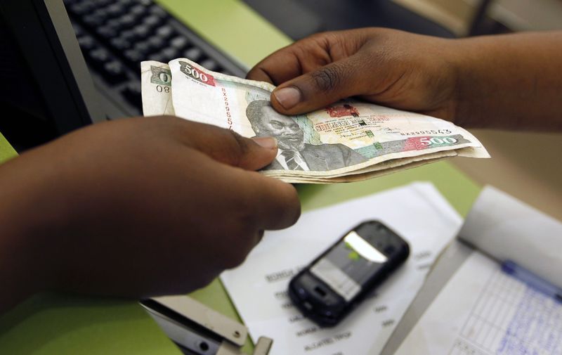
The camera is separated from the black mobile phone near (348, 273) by 0.422 m.
